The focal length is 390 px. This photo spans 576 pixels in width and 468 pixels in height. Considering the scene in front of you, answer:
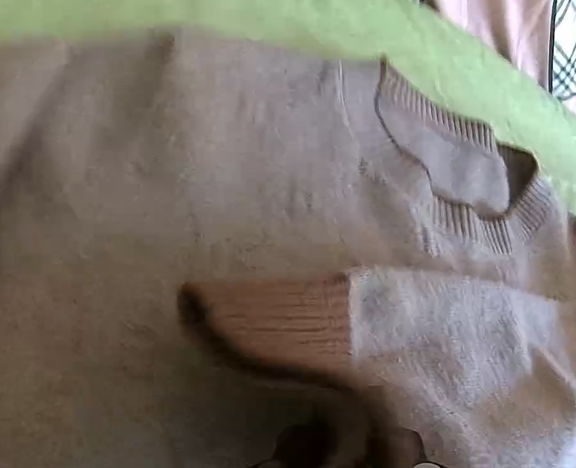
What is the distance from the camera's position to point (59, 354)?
0.319 ft

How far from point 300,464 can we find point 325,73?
18.0 centimetres

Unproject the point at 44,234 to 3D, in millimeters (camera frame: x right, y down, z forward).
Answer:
(-82, -3, 115)

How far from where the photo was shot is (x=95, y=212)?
12.6cm

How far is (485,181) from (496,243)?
4.7 cm

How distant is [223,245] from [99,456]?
0.081 meters

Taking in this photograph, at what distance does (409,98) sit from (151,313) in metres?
0.190

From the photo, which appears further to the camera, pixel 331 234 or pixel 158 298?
pixel 331 234

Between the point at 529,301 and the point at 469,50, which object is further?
the point at 469,50

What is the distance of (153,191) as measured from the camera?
137 millimetres

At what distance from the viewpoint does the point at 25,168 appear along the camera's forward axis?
0.120 metres

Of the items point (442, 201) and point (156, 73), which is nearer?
point (156, 73)

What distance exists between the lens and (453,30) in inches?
12.16

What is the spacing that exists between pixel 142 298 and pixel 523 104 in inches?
14.62

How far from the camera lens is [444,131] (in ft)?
0.766

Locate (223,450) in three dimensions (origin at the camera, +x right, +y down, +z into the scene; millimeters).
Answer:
(-21, 61, 101)

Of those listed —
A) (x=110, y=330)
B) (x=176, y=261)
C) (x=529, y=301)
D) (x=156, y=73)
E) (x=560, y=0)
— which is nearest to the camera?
(x=110, y=330)

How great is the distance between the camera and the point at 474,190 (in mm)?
227

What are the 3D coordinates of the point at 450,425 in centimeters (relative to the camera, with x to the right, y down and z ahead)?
(6.0, 7.1, 12.6)

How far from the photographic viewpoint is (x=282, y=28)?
0.231m

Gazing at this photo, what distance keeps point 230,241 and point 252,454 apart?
0.237ft

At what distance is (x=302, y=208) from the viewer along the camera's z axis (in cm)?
16.1

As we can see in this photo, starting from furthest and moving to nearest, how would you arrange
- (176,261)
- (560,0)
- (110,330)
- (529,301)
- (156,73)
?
1. (560,0)
2. (529,301)
3. (156,73)
4. (176,261)
5. (110,330)
